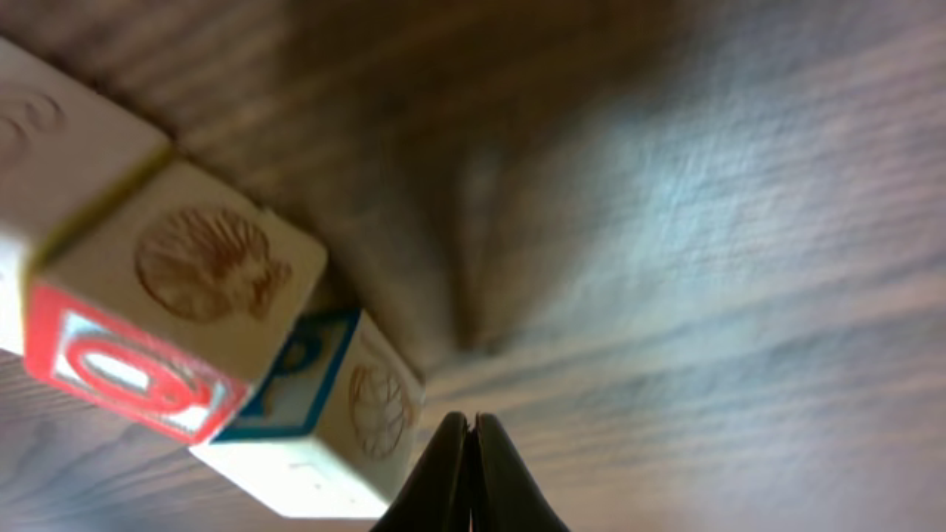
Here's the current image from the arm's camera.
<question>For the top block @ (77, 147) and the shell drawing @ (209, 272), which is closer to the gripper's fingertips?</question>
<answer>shell drawing</answer>
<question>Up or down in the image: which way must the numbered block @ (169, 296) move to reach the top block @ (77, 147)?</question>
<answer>up</answer>
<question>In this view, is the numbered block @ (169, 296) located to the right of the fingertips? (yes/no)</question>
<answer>no</answer>
